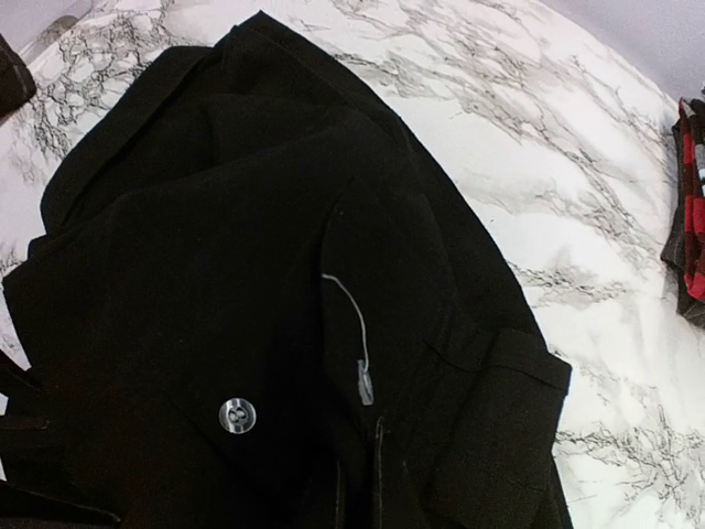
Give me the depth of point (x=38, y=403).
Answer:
~96 mm
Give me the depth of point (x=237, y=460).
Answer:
~102 mm
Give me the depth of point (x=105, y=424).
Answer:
~97 mm
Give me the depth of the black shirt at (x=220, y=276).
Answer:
~118 mm
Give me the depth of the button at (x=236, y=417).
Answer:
~106 mm
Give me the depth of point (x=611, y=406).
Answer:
~188 mm
